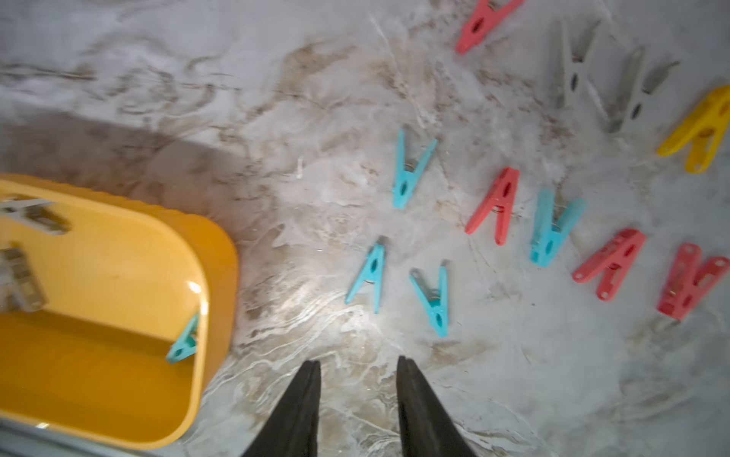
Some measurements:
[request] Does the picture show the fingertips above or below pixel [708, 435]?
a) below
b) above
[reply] b
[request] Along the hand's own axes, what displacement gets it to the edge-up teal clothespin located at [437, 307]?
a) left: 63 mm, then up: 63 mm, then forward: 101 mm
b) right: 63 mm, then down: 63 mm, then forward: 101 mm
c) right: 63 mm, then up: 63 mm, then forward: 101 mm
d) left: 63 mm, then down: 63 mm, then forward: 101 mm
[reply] b
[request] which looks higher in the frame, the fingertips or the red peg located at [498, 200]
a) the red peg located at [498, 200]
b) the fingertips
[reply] a
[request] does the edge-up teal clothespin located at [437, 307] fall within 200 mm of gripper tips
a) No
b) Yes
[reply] b
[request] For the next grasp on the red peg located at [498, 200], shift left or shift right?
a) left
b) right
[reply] b
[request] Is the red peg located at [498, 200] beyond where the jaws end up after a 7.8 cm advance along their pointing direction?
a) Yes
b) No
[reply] a
